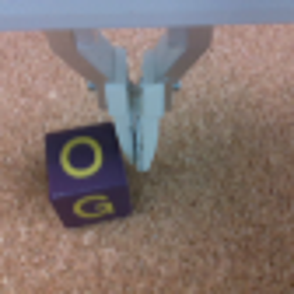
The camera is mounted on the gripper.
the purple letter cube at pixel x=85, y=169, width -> 1.2 inches
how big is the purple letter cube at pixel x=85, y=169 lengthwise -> 1.7 inches
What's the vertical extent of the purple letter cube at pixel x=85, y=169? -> 1.3 inches
